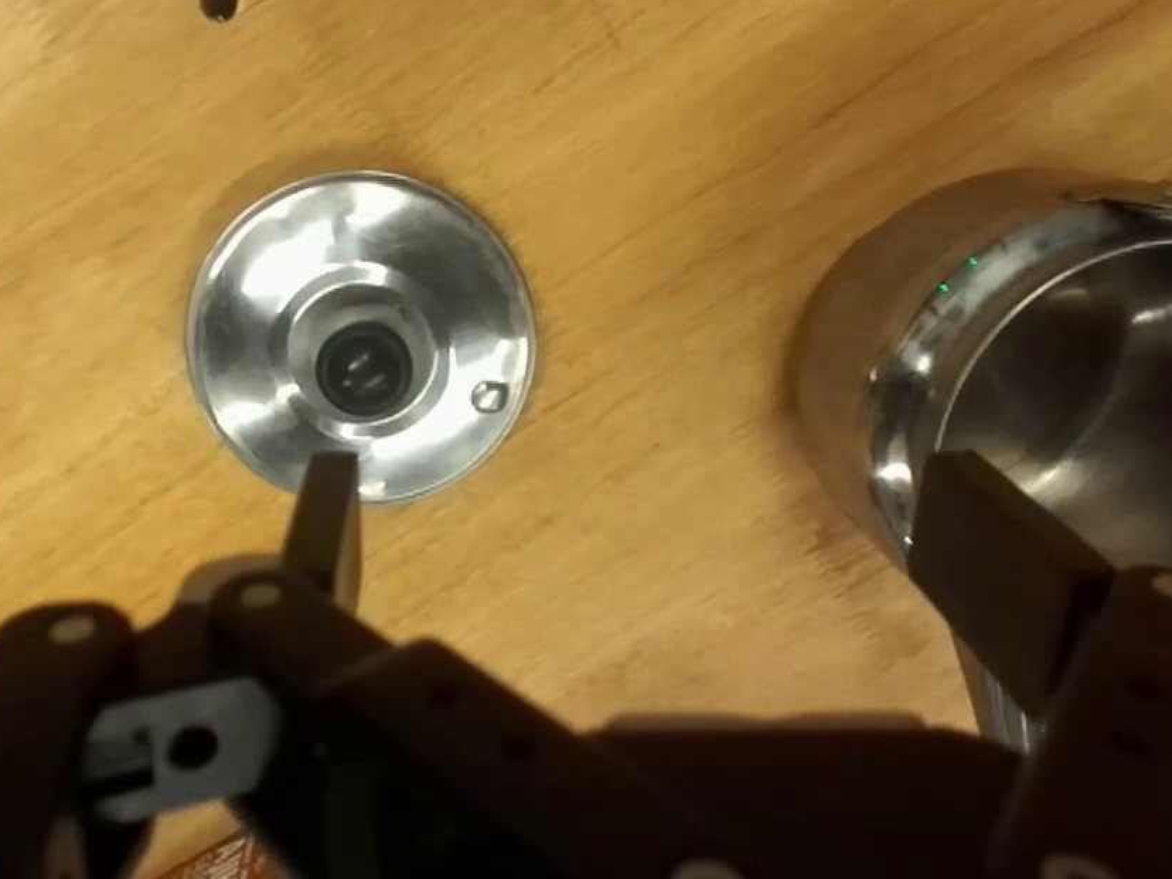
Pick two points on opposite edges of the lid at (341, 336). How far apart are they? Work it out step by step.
Real span ≈ 9.4 cm
Edge pixels: (187, 336), (534, 336)
Apparent span = 534 − 187 = 347 px
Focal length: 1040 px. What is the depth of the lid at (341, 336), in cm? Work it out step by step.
Depth = focal length × real span ÷ apparent span = 1040 × 9.4 ÷ 347 = 28.2 cm
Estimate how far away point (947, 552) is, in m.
0.153
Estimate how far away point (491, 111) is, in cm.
27.6
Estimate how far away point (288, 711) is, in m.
0.101
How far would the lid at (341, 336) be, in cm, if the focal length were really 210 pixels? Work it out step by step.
Depth = focal length × real span ÷ apparent span = 210 × 9.4 ÷ 347 = 5.7 cm
